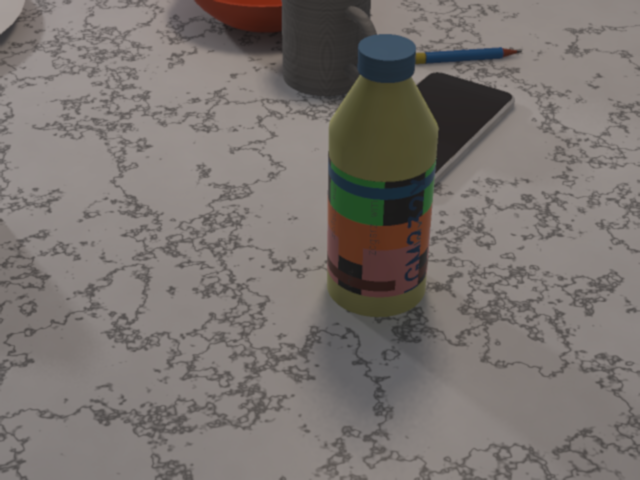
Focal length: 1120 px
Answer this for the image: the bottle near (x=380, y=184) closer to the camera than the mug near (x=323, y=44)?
yes
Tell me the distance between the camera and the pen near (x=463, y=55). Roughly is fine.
900 mm
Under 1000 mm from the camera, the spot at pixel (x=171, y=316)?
yes
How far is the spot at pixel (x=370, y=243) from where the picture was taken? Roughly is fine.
620 mm
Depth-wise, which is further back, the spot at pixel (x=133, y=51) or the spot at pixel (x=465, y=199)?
the spot at pixel (x=133, y=51)
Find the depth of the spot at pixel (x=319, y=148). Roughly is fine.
799 mm
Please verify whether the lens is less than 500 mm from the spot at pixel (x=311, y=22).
no
